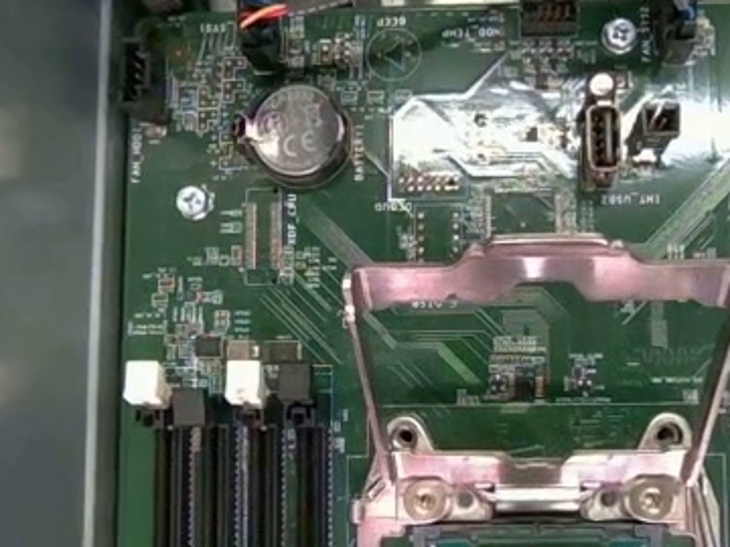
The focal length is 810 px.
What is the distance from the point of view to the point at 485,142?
176 millimetres

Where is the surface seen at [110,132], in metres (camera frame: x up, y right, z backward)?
(0.031, -0.055, -0.187)

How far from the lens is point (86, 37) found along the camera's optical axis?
181mm

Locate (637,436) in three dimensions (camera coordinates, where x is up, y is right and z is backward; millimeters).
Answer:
(-34, 57, -162)

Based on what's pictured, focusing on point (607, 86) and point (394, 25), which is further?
point (394, 25)

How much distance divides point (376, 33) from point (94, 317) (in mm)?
87

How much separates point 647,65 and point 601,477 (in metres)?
0.09

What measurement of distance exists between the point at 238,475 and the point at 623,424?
8.2 cm

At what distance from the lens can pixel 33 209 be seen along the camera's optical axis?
160 mm

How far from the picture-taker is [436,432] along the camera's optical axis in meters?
0.17

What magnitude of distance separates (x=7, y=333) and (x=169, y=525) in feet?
0.18

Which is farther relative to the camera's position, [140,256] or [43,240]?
[140,256]

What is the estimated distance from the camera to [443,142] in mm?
178

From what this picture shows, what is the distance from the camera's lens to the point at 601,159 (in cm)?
16.1

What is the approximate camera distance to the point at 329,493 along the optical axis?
0.17 meters

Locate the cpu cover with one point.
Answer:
[536, 274]

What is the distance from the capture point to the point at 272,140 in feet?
0.58
